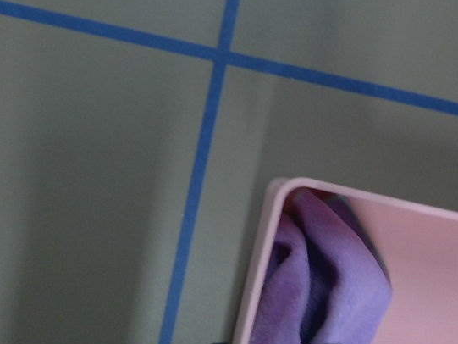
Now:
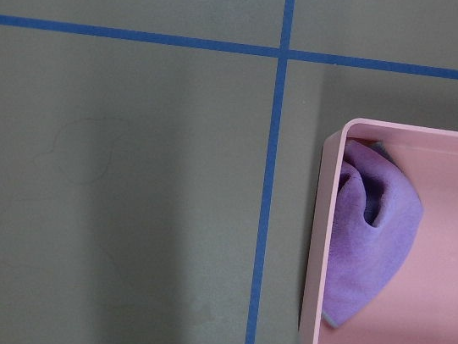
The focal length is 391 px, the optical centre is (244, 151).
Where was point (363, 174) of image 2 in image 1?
[312, 244]
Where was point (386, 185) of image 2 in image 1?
[340, 275]
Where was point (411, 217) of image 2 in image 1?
[373, 309]
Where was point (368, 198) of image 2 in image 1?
[316, 281]
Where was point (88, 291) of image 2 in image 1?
out of view
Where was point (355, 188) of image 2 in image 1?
[296, 274]
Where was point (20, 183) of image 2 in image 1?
out of view
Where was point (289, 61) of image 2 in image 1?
[228, 67]
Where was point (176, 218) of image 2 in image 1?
[49, 274]
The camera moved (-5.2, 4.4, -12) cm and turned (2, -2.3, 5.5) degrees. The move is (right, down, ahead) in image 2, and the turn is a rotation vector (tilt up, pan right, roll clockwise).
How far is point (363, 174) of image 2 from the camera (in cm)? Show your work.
Match in image 1: (312, 244)
Lens distortion: small
Without the rotation = (312, 244) rotated by (-2, 2.3, -5.5) degrees = (338, 252)
Parallax in y = 252 - 174 = 78 px
Pixels from centre = 252 - 151 = 101 px
Depth = (focal length · move down - pixels from centre · move ahead) / parallax = (391 · 4.4 - 101 · (-12)) / 78 = (1720.4 - (-1212)) / 78 = 2932.4 / 78 = 37.6 cm
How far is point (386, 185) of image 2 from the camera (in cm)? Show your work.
Match in image 1: (340, 275)
Lens distortion: small
Without the rotation = (340, 275) rotated by (-2, 2.3, -5.5) degrees = (370, 281)
Parallax in y = 281 - 185 = 96 px
Pixels from centre = 281 - 151 = 130 px
Depth = (focal length · move down - pixels from centre · move ahead) / parallax = (391 · 4.4 - 130 · (-12)) / 96 = (1720.4 - (-1560)) / 96 = 3280.4 / 96 = 34.2 cm
